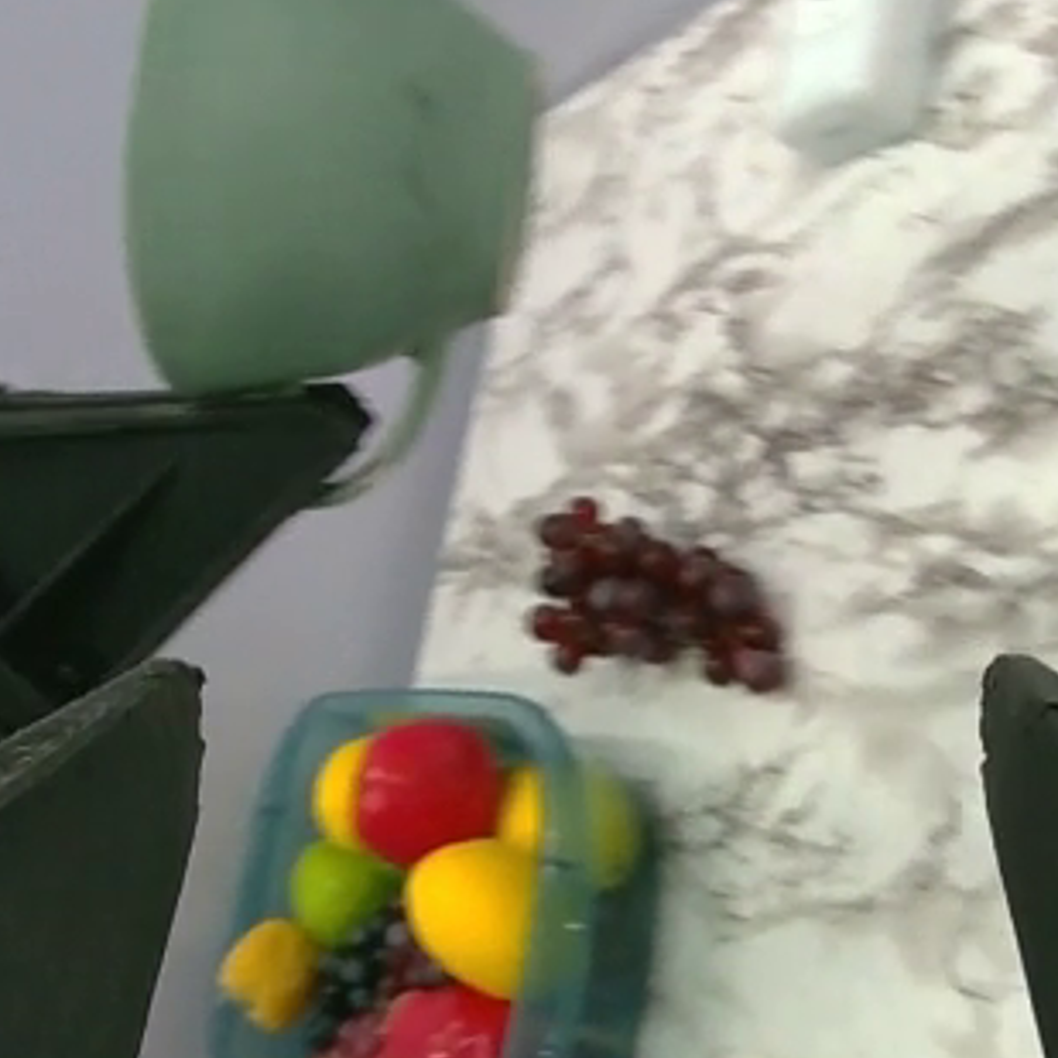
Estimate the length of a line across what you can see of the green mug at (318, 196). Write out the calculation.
Real size ~ 7.6 cm
Opposite edges: (138, 78), (496, 313)
Apparent size = sqrt((496 - 138)**2 + (313 - 78)**2) = 428 px
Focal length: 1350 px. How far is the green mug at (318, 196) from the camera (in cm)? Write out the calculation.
Depth = focal length * real size / apparent size = 1350 * 7.6 / 428 = 24.0 cm
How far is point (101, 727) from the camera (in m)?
0.12
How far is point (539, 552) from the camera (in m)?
0.84
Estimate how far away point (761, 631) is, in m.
0.62
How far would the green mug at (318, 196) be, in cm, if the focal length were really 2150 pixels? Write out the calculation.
Depth = focal length * real size / apparent size = 2150 * 7.6 / 428 = 38.2 cm
